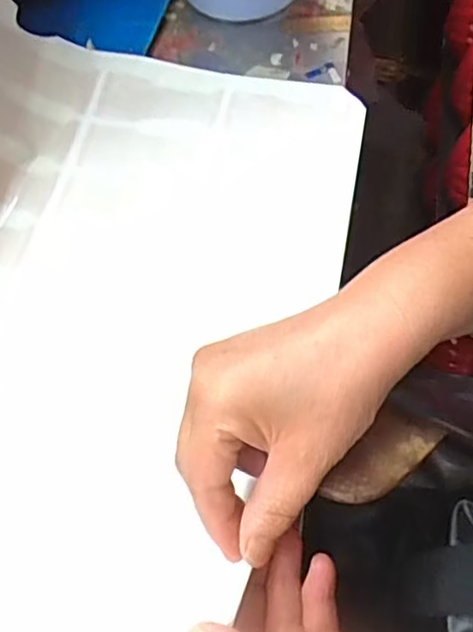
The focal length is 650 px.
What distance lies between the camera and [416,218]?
1.15 m

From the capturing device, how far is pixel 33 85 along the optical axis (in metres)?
0.49

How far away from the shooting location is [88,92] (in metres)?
0.50

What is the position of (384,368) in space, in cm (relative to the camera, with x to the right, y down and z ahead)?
(6.3, 2.2, 27.0)

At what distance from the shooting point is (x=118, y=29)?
52.9 centimetres

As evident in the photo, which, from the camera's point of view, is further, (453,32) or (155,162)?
(453,32)

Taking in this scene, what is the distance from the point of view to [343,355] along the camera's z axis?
270 mm

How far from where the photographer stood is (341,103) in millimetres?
472

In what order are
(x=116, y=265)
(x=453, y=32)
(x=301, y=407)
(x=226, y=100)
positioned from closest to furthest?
(x=301, y=407), (x=116, y=265), (x=226, y=100), (x=453, y=32)

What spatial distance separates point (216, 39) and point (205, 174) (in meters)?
0.14

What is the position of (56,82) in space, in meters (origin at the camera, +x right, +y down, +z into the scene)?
(-0.136, -0.178, 0.499)

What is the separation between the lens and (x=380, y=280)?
0.29 meters

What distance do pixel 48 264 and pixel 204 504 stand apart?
224 mm

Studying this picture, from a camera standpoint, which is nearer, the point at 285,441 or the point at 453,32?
the point at 285,441

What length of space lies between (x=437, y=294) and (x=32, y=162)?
322 millimetres

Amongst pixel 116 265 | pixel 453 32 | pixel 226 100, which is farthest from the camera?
pixel 453 32

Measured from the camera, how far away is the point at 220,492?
28.4 cm

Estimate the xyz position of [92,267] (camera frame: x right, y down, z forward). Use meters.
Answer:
(-0.095, -0.033, 0.440)

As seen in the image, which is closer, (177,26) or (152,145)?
(152,145)

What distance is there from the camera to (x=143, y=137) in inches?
18.96

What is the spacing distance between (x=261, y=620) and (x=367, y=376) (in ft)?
0.42

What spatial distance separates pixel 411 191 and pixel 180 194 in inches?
30.15

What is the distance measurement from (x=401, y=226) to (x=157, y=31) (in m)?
0.73
